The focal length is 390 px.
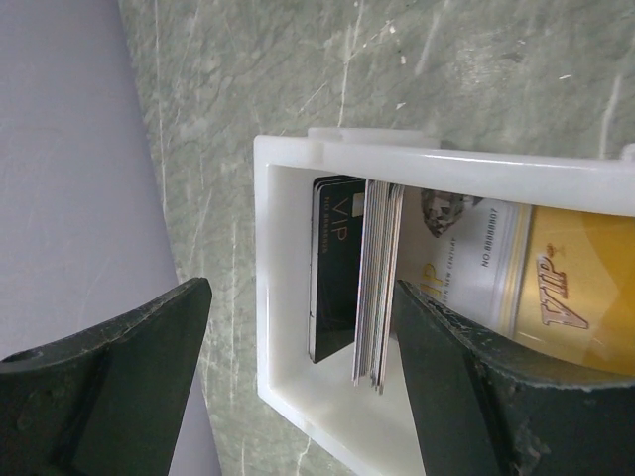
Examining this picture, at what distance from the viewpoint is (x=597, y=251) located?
13.5 cm

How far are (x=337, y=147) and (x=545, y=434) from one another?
0.09m

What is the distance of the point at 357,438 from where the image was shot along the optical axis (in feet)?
0.48

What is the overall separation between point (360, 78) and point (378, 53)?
1.6cm

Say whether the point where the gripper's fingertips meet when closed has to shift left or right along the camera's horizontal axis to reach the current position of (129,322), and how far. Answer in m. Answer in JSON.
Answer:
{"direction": "left", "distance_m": 0.048}

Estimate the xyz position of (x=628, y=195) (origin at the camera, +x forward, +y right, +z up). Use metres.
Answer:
(0.072, 0.058, 0.008)

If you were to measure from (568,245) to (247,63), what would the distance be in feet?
0.74

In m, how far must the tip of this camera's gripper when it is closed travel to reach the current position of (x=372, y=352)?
0.04

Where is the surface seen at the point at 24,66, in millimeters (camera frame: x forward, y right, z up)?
(354, -269, 160)

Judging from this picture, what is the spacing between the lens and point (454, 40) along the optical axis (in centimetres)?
16.6

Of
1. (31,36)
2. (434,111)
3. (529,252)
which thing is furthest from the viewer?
(31,36)

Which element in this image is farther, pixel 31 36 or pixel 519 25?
pixel 31 36

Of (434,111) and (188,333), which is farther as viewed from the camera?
(434,111)

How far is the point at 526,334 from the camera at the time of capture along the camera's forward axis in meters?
0.15

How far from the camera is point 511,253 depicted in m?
0.15

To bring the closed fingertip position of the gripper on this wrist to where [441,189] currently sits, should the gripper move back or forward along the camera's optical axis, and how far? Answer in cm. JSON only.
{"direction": "back", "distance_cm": 4.7}

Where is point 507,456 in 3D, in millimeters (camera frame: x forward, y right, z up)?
(65, 33, -37)

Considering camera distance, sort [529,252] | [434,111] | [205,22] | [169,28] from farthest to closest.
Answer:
[169,28] > [205,22] > [434,111] > [529,252]

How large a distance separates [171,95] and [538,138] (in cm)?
31.0

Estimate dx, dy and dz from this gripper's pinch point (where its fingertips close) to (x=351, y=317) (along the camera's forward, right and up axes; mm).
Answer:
(51, 17, -21)

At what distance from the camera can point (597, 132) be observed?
0.14 m

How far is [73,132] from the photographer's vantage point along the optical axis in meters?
0.38

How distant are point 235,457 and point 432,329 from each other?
0.38 meters

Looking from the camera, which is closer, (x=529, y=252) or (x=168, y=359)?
(x=168, y=359)

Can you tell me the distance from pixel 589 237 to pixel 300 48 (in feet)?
0.59

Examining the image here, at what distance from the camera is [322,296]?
184 mm

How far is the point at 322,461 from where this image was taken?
292 millimetres
